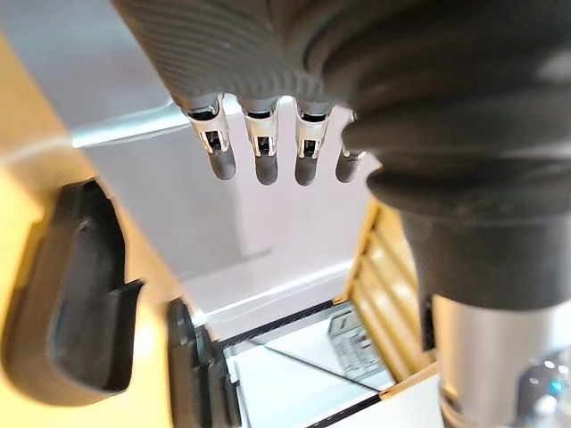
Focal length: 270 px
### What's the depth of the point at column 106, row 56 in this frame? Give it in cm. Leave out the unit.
64.3

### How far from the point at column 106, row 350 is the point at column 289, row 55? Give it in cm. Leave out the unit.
40.9

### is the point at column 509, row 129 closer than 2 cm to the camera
No

